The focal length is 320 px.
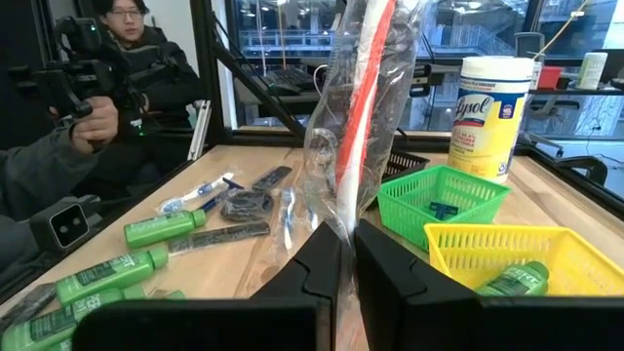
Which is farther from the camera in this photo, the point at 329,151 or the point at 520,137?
the point at 520,137

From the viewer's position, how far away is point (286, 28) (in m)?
3.330

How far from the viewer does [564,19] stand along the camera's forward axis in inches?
120.77

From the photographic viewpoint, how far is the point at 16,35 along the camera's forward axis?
6.144 feet

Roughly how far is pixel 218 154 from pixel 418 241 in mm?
525

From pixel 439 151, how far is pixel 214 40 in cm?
59.5

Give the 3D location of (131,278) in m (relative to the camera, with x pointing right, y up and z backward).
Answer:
(-0.199, -0.108, -0.332)

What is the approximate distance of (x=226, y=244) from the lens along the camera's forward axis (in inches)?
16.31

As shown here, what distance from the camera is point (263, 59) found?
3464 millimetres

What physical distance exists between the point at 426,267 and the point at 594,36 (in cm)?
428.3

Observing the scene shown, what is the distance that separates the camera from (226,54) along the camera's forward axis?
740 mm

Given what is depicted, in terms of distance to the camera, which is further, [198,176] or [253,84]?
[253,84]

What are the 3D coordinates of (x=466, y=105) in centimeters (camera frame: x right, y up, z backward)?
(26.4, 12.6, -55.9)

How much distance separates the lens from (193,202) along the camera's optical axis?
1.684 feet

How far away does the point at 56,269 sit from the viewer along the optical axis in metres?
0.368

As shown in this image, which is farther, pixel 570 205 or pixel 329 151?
pixel 570 205

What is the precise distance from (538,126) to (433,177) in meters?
3.583

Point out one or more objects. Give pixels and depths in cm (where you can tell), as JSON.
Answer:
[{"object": "person", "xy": [97, 107], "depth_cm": 72.1}, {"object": "clear-wrapped slim stick", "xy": [359, 107]}]
